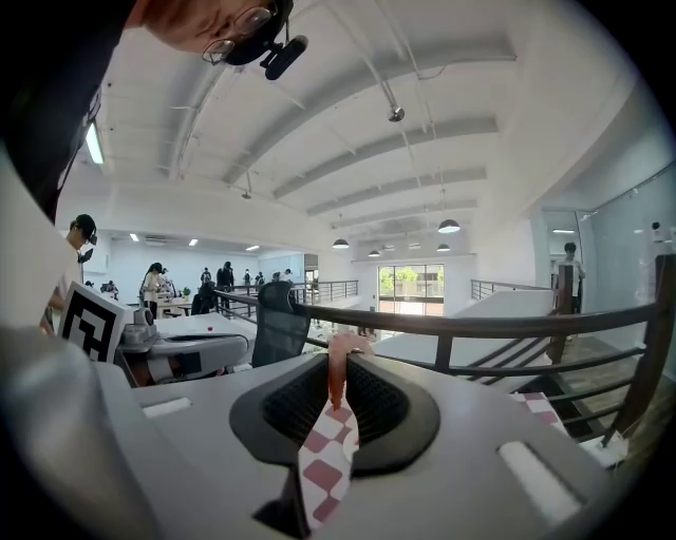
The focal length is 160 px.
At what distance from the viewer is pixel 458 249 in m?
4.565

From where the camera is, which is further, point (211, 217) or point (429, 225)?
point (429, 225)

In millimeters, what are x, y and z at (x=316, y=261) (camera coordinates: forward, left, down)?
(5614, 787, -492)

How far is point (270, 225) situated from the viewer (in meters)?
4.339

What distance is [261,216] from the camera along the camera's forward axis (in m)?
4.096

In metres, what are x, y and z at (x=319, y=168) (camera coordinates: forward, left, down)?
(3.310, 0.443, -2.493)

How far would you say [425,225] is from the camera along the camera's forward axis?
5026 mm

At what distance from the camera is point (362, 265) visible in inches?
242.76

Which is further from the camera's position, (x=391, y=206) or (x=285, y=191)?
(x=391, y=206)

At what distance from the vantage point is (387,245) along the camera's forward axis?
5834 mm

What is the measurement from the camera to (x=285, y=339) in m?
0.797

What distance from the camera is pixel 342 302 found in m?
5.895

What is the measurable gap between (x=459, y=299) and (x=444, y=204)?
10.220ft

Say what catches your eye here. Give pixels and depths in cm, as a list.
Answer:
- shrimp (335,381): 9.5 cm

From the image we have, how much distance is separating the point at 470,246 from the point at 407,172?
3.238 meters

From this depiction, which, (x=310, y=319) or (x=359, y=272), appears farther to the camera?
(x=359, y=272)

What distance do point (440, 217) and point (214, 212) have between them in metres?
6.560

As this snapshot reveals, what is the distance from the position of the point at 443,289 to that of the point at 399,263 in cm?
175.9
